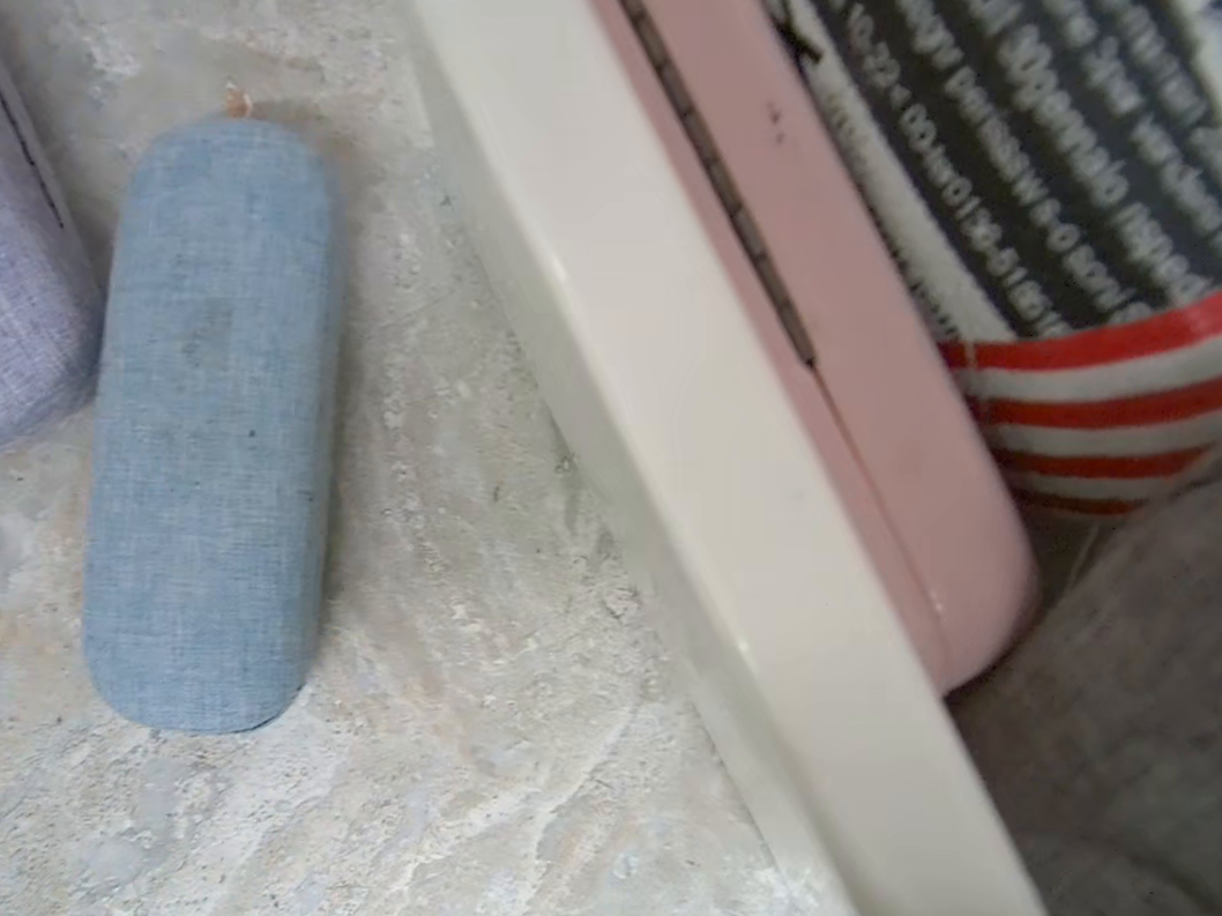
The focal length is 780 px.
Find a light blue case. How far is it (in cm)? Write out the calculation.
Pixel: (218, 364)
Endpoints: (96, 417), (330, 433)
Apparent size = sqrt((330 - 96)^2 + (433 - 417)^2) = 235 px
Physical size ≈ 6.4 cm
Depth = focal length * physical size / apparent size = 780 * 6.4 / 235 = 21.2 cm
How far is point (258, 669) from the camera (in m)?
0.208
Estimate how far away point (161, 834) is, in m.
0.239
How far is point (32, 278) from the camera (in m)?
0.212
